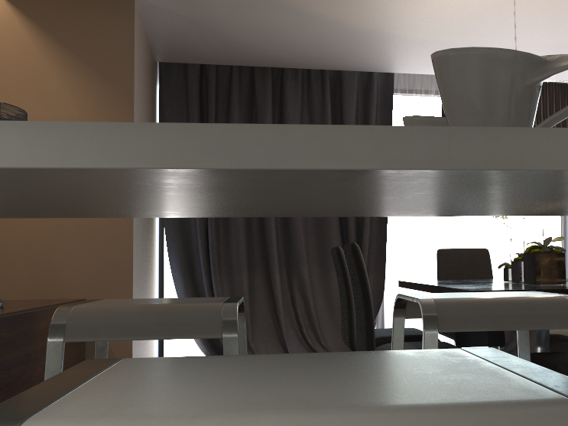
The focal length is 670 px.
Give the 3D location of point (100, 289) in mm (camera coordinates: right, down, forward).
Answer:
(-1065, 449, 4073)

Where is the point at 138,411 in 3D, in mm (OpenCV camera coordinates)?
(-74, 102, 353)

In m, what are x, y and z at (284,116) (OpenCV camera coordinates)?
(0.01, -0.83, 5.84)

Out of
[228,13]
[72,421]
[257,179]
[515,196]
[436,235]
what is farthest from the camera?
[436,235]

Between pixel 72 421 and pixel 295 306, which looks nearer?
pixel 72 421

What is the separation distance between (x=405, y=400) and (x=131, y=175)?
15.1 inches

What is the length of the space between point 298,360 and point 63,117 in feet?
12.8

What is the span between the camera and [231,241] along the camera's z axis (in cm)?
566

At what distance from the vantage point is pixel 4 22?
13.7 feet

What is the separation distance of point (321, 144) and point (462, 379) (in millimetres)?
267

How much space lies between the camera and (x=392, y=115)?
234 inches

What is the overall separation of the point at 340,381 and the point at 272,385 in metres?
0.04

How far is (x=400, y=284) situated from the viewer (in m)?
4.12

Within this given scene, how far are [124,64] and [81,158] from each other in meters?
3.75

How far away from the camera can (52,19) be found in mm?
4191

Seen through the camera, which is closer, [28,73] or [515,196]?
[515,196]

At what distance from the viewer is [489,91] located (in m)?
0.74

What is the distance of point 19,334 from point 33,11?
210 cm

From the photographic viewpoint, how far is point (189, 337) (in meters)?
1.29

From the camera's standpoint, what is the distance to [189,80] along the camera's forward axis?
18.9ft

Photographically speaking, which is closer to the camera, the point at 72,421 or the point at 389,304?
the point at 72,421

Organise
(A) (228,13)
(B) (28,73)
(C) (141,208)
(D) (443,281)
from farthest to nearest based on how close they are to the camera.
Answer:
1. (A) (228,13)
2. (B) (28,73)
3. (D) (443,281)
4. (C) (141,208)

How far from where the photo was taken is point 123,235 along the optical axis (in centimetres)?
410
